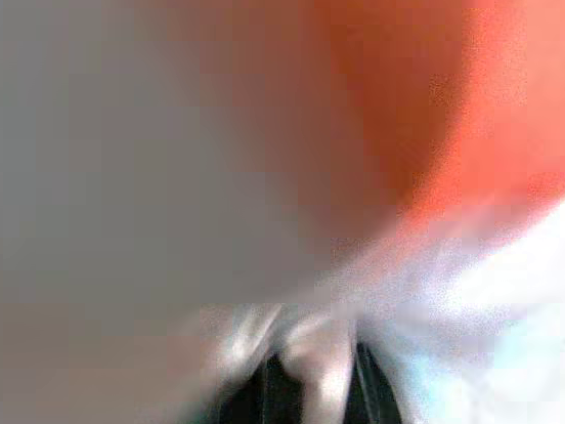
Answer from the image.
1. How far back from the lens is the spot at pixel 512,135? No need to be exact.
The spot at pixel 512,135 sits about 12cm away.
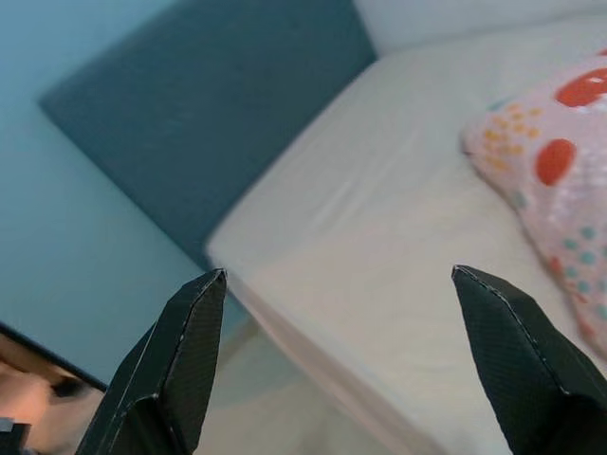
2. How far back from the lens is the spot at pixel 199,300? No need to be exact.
The spot at pixel 199,300 sits about 9cm away.
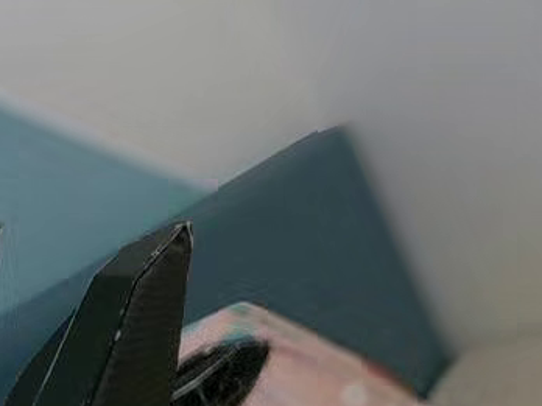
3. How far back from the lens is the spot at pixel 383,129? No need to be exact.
The spot at pixel 383,129 sits about 95cm away.
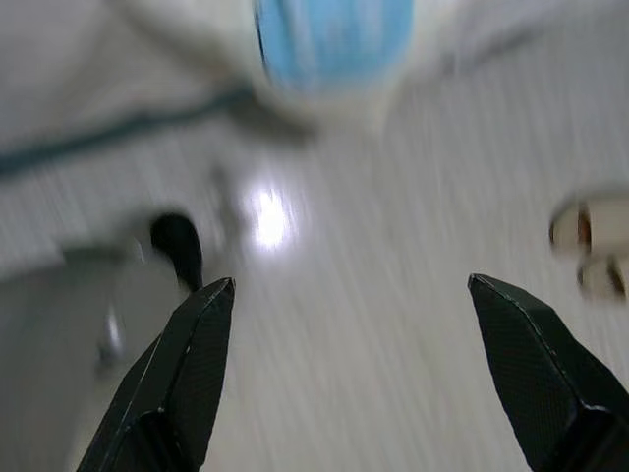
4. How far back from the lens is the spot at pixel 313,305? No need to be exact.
The spot at pixel 313,305 sits about 66cm away.
